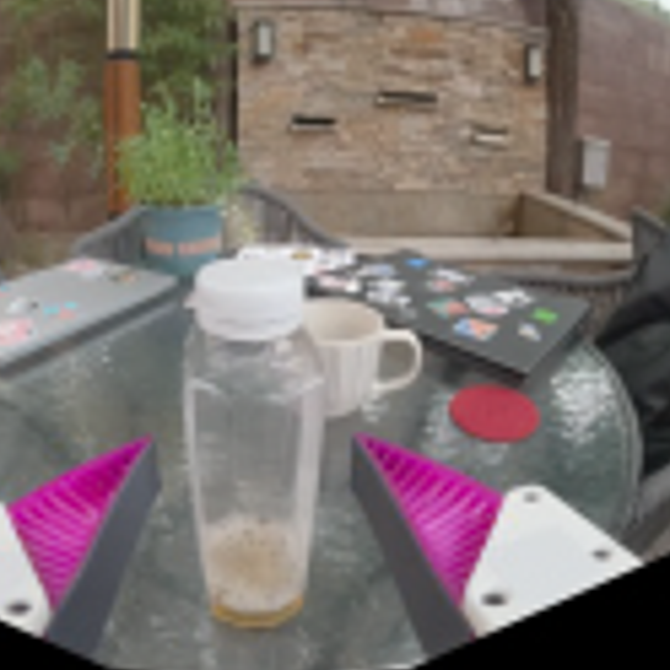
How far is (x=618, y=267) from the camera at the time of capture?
2.079 meters

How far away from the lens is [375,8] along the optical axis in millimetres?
2858

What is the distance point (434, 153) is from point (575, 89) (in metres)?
1.410

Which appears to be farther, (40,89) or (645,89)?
(645,89)

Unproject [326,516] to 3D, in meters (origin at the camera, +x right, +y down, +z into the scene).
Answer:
(-0.002, 0.135, 0.333)

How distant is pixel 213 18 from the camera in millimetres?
2424

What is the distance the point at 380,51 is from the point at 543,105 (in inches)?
57.05

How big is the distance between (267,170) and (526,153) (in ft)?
6.996

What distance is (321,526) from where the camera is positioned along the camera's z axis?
32.4 centimetres

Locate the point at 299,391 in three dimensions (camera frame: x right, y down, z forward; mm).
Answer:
(-14, 23, 193)

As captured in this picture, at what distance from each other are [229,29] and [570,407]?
11.224 feet

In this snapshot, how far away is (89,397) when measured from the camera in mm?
439

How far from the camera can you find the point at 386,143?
3.322m

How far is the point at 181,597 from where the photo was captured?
25.4 centimetres

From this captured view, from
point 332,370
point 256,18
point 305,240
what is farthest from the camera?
point 256,18

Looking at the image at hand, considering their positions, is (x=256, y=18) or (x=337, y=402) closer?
(x=337, y=402)

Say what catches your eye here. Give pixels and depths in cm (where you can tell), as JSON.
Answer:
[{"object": "white mug", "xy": [359, 353], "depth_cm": 41.5}, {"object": "clear bottle", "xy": [251, 429]}]

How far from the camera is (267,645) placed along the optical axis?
0.231 meters
